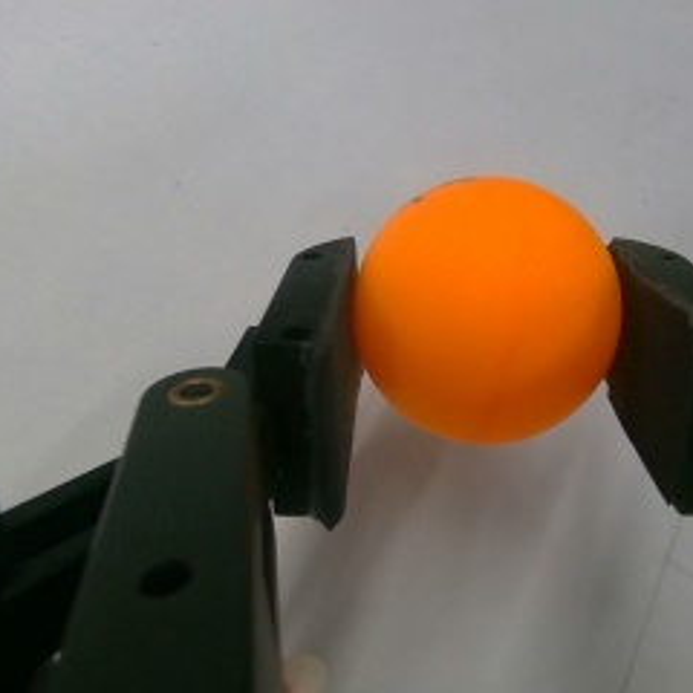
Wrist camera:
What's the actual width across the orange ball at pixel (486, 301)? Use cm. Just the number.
4.0
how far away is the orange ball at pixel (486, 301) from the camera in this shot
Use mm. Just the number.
87
